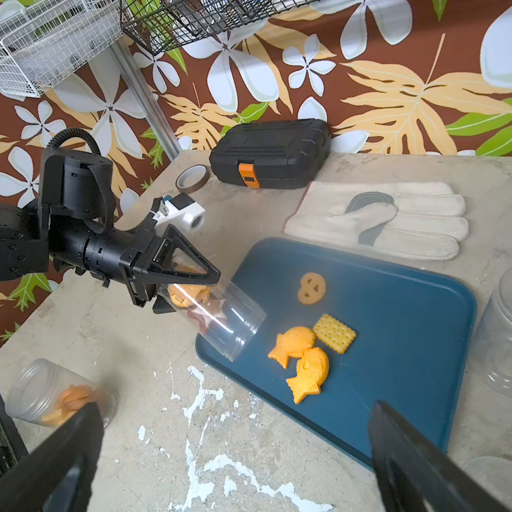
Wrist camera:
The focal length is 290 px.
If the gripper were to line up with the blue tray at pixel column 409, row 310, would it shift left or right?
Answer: Right.
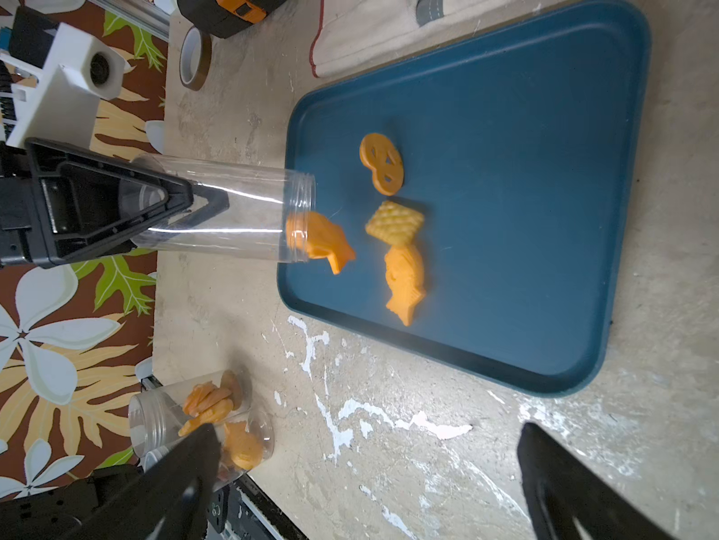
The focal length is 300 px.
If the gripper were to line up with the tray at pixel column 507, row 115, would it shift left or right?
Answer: Right.
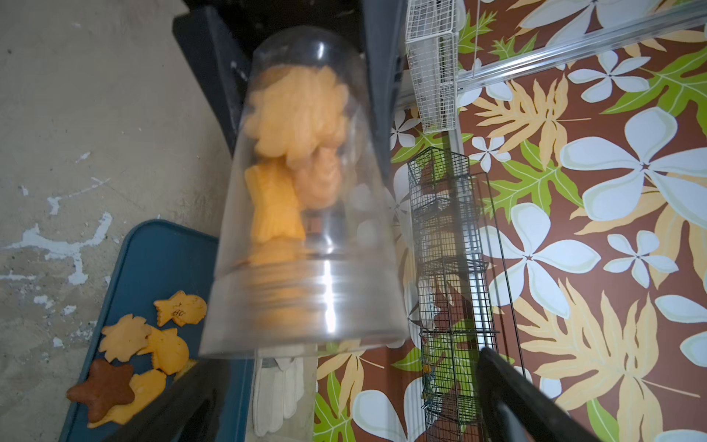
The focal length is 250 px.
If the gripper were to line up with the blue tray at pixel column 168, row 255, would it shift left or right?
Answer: Left.
